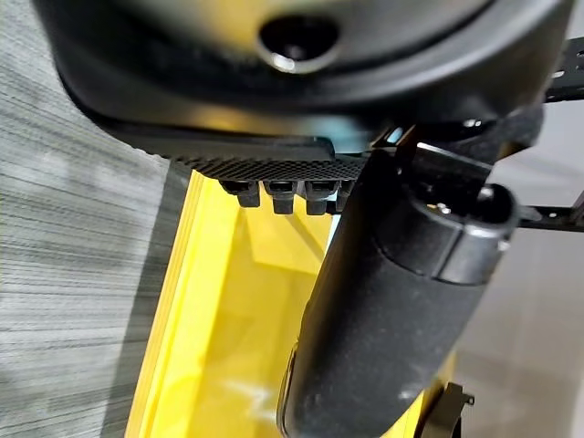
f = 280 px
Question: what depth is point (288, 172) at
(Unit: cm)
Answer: About 9.4 cm.

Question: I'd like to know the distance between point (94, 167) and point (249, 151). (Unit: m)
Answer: Estimated: 0.647 m.

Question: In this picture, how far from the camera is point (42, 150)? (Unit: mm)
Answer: Around 486 mm.

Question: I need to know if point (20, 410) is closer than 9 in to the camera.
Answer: no

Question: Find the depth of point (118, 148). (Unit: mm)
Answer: The depth is 579 mm.

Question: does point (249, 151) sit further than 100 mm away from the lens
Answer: no

